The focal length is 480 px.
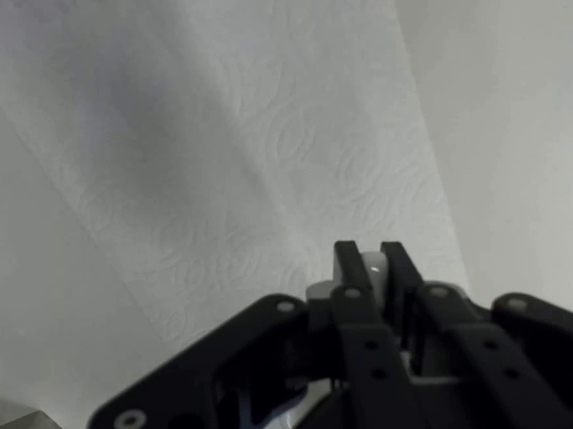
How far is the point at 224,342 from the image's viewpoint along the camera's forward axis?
0.345 feet

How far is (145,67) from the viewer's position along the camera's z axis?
0.687 feet

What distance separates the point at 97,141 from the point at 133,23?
0.190ft

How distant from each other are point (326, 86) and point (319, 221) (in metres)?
0.070

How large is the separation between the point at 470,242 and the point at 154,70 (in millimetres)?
181

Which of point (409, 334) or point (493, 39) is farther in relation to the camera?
point (493, 39)

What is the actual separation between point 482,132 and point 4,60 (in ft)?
0.718

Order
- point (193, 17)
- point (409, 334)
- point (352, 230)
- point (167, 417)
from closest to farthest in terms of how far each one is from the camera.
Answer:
point (167, 417) → point (409, 334) → point (193, 17) → point (352, 230)

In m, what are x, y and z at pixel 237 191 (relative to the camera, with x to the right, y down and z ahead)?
(-0.025, -0.012, 0.238)

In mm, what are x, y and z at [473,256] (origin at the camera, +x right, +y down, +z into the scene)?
(102, 23, 259)

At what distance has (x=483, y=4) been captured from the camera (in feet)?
0.661

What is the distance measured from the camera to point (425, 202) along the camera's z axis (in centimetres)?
24.3

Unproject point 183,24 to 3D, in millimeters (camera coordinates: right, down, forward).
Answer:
(-43, -81, 201)

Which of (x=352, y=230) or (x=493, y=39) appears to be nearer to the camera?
(x=493, y=39)

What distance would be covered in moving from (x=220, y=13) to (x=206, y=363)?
0.154 metres

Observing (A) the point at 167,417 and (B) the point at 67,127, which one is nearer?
(A) the point at 167,417

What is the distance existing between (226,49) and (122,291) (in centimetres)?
14.5

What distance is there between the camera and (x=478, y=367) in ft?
0.299

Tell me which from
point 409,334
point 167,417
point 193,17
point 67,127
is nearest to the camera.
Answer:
point 167,417

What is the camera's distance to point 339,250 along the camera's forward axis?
0.526ft

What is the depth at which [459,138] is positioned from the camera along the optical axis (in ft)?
0.749

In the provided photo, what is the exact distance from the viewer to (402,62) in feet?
0.693

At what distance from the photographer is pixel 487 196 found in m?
0.242
